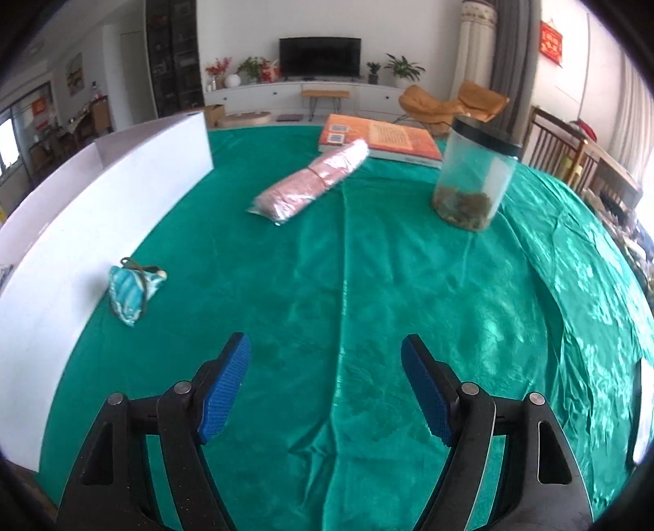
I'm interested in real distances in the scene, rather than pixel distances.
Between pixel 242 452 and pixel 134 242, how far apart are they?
22.7 cm

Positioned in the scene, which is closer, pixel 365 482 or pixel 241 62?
pixel 365 482

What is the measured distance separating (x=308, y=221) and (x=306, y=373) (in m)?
0.148

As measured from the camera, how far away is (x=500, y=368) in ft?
0.451

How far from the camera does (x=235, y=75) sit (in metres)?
2.049

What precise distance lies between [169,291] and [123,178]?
0.124 meters

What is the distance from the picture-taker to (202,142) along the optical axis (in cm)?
28.4

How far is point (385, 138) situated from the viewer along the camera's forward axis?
0.364 m

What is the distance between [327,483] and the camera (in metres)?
0.098

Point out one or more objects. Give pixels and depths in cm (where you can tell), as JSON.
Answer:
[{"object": "pink wrapped roll", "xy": [311, 184], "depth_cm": 24.6}, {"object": "clear jar", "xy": [474, 176]}, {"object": "box wall", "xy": [102, 213]}, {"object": "orange book", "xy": [380, 139], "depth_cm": 35.9}]

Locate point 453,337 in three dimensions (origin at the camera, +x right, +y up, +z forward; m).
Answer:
(0.092, -0.047, 0.157)

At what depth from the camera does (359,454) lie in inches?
4.29

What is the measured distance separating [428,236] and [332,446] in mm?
199

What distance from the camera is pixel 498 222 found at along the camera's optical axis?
0.255m

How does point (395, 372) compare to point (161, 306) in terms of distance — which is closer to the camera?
point (395, 372)

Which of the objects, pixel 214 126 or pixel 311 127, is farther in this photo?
pixel 214 126

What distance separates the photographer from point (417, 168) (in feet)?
1.101

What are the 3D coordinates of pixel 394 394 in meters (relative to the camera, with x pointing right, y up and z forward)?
(0.042, -0.074, 0.133)
